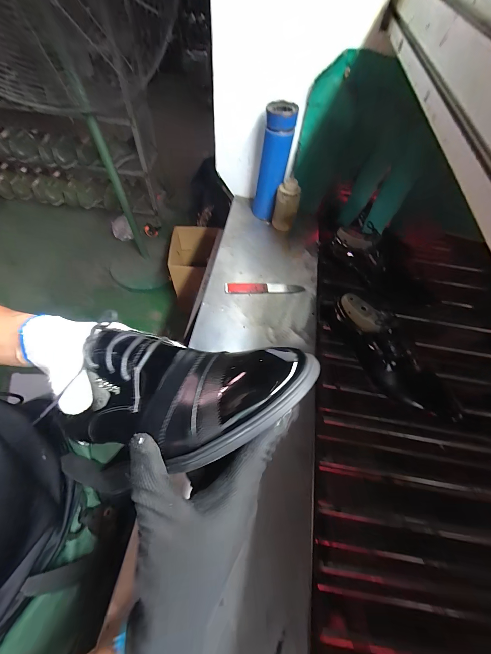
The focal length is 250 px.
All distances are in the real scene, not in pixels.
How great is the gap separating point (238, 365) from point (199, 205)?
1.665 m

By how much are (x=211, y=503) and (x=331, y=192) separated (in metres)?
0.670

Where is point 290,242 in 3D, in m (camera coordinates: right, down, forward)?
(0.111, -0.209, 0.618)

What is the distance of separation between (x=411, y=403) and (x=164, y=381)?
1.431 feet

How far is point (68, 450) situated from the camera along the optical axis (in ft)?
1.285

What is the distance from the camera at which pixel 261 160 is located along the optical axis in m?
0.568

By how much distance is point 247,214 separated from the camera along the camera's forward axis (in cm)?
66.3

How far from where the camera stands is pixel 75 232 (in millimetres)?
1707

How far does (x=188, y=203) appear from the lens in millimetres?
1657

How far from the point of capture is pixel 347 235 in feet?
1.909

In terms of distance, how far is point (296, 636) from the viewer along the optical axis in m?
0.283

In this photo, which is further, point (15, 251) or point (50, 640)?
point (15, 251)

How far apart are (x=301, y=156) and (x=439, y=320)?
1.635 ft

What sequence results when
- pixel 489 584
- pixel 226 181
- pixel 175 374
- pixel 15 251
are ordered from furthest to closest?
pixel 15 251 → pixel 226 181 → pixel 489 584 → pixel 175 374

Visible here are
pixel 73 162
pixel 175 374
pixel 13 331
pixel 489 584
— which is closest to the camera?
pixel 175 374

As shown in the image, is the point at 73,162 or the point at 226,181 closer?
the point at 226,181

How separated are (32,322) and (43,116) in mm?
1580

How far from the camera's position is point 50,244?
1.773 metres

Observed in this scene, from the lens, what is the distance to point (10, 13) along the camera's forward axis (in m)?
0.599

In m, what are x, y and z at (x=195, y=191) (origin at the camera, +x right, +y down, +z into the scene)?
(-0.309, -0.830, 1.533)

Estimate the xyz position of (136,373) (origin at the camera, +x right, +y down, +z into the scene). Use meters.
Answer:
(-0.092, 0.039, 0.210)

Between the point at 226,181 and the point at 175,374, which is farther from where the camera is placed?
the point at 226,181

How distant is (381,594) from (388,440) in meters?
0.277
